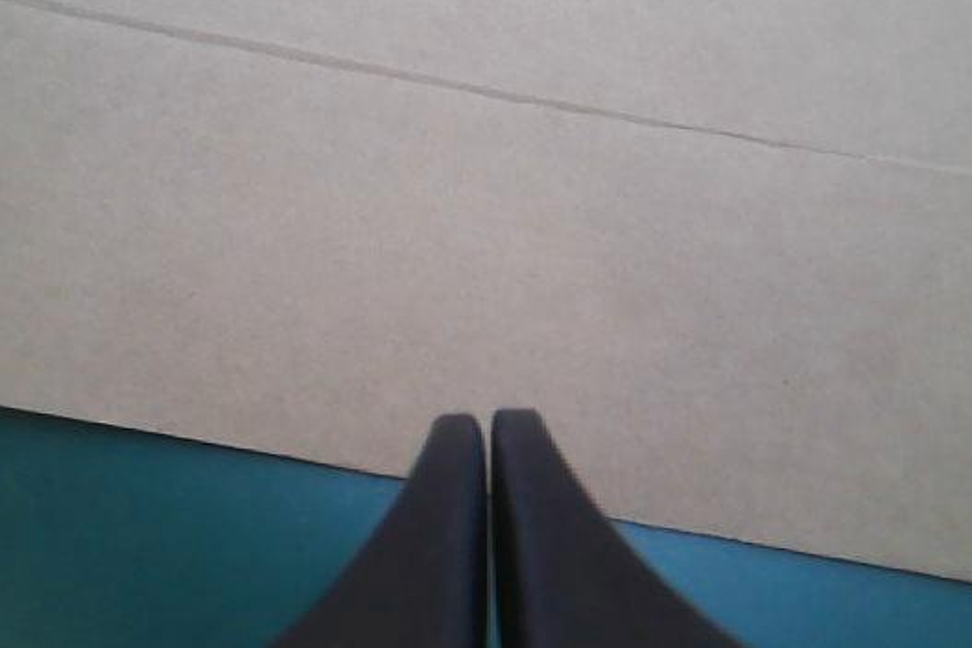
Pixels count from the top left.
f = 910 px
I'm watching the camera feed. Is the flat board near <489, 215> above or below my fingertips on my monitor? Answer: above
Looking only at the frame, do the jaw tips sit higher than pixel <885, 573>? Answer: yes
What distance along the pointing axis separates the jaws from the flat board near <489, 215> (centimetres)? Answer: 11.6 cm
